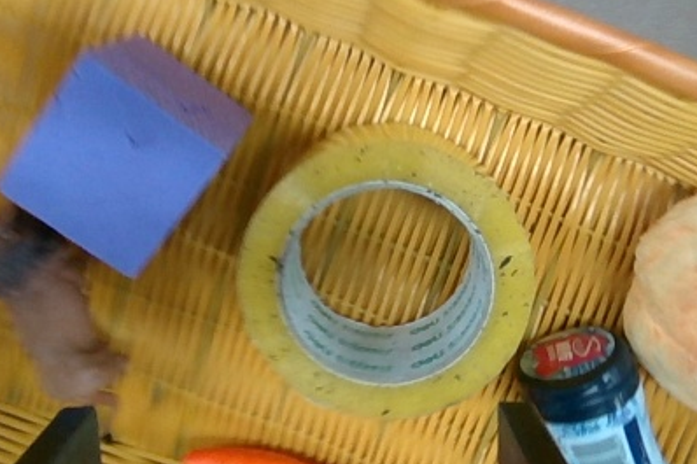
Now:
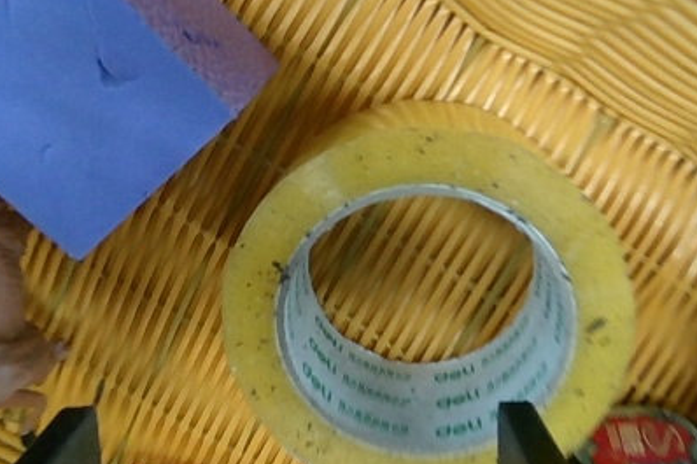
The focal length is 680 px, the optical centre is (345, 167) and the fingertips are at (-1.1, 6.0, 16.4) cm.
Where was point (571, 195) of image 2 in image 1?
[468, 172]
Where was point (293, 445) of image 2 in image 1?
[307, 391]
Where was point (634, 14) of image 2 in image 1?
[485, 43]
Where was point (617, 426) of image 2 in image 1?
[554, 344]
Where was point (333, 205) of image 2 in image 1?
[305, 208]
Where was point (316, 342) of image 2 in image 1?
[314, 318]
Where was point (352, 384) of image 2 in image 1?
[347, 344]
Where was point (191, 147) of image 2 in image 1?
[198, 186]
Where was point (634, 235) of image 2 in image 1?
[540, 197]
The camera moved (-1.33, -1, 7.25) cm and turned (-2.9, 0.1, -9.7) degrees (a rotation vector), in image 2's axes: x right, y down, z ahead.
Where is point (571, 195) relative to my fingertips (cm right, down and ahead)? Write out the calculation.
Match in image 1: (468, 172)
Lens distortion: small
With the camera's turn undone = (468, 172) rotated by (2.9, -0.1, 9.7) degrees = (467, 158)
Parallax in x = 467 - 571 = -104 px
Pixels from centre = 467 - 345 = 122 px
Depth = (focal length × move right - pixels from centre × move ahead) / parallax = (680 × (-1.33) - 122 × 7.25) / (-104) = (-904.4 - 884.5) / (-104) = -1788.9 / (-104) = 17.2 cm
Right of the camera = (x - centre x) × depth / focal length = (571 - 345) × 17.2 / 680 = 5.7 cm
Down from the camera = (y - centre y) × depth / focal length = (195 - 167) × 17.2 / 680 = 0.7 cm
Offset = (right, down, depth) - fingertips = (5.7, 0.7, 17.2) - (-1.1, 6.0, 16.4) = (6.8, -5.3, 0.8) cm
Between the fingers? no
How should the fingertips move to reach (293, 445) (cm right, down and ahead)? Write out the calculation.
Match in image 1: (307, 391)
Lens distortion: small
With the camera's turn undone = (307, 391) rotated by (2.9, -0.1, 9.7) degrees = (273, 344)
Parallax in y = 344 - 445 = -101 px
Pixels from centre = 344 - 167 = 177 px
Depth = (focal length × move down - pixels from centre × move ahead) / parallax = (680 × (-1) - 177 × 7.25) / (-101) = (-680 - 1283.25) / (-101) = -1963.25 / (-101) = 19.4 cm
Right of the camera = (x - centre x) × depth / focal length = (293 - 345) × 19.4 / 680 = -1.5 cm
Down from the camera = (y - centre y) × depth / focal length = (445 - 167) × 19.4 / 680 = 7.9 cm
Offset = (right, down, depth) - fingertips = (-1.5, 7.9, 19.4) - (-1.1, 6.0, 16.4) = (-0.4, 1.9, 3.0) cm
Between the fingers? no
